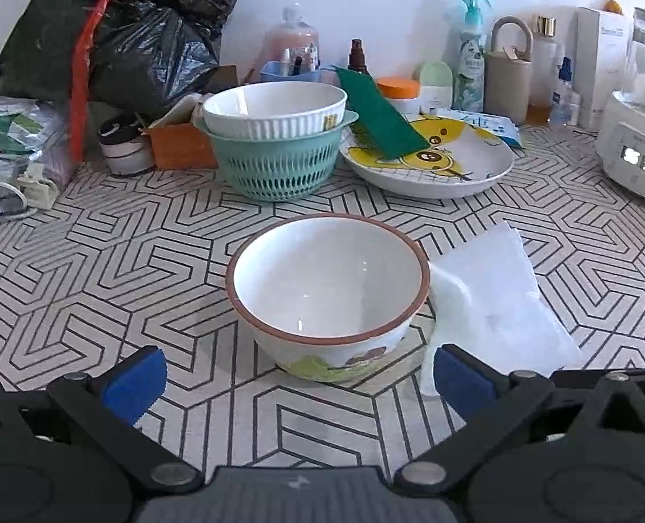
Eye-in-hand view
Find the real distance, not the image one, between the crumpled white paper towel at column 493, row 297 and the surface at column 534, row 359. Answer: Estimated: 5.6 centimetres.
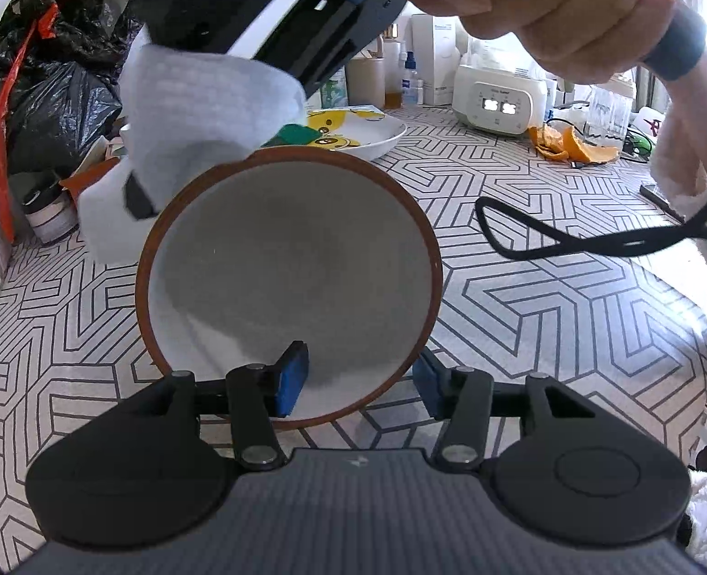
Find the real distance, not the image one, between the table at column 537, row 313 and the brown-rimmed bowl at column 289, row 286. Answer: Estimated: 15.2 centimetres.
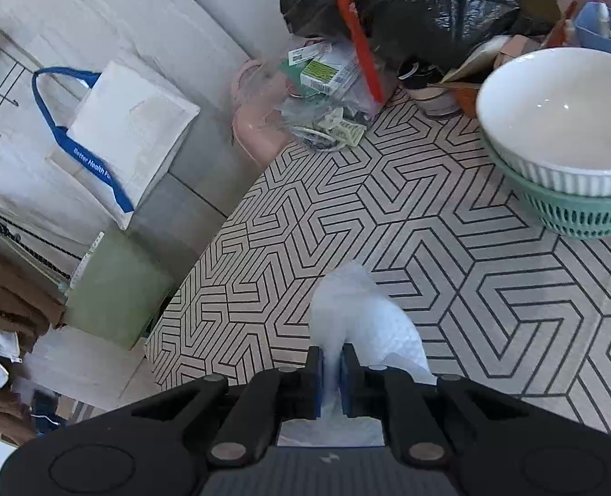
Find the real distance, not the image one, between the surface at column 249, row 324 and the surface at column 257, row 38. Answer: Estimated: 71.3 centimetres.
